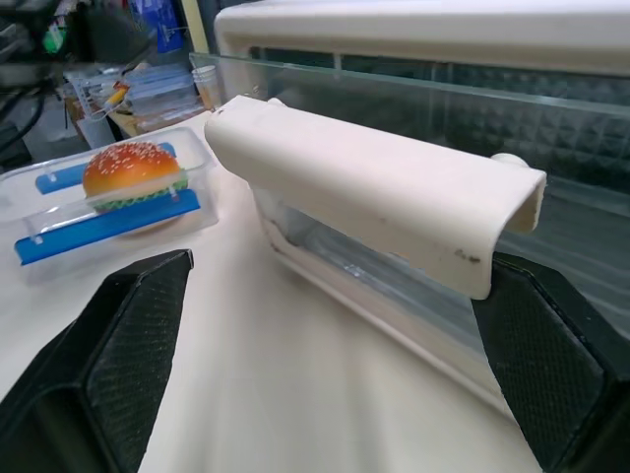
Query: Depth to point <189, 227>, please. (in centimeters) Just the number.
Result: 39.5
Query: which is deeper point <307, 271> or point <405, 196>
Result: point <307, 271>
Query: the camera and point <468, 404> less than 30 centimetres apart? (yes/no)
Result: yes
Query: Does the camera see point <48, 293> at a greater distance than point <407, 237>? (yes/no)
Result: yes
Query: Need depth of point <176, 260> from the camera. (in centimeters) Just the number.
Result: 9.3
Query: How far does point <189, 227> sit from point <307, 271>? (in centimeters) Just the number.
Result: 18.1
